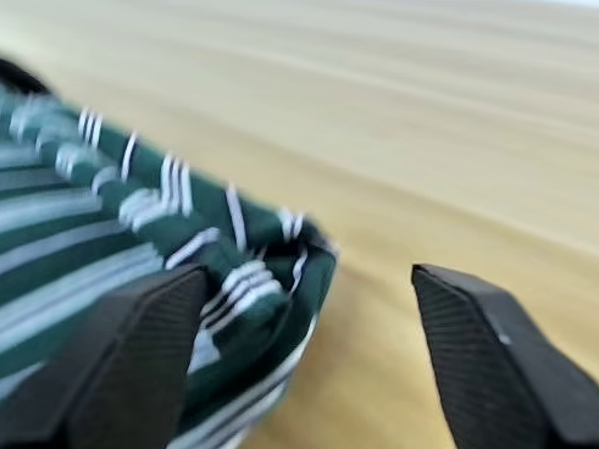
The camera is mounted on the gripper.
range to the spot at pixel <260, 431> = 10.5 centimetres
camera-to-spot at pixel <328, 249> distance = 13.8 centimetres
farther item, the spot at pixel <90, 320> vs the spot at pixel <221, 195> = the spot at pixel <221, 195>
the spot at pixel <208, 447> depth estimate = 10.3 centimetres
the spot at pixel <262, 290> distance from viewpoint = 10.8 centimetres
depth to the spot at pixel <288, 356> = 11.1 centimetres
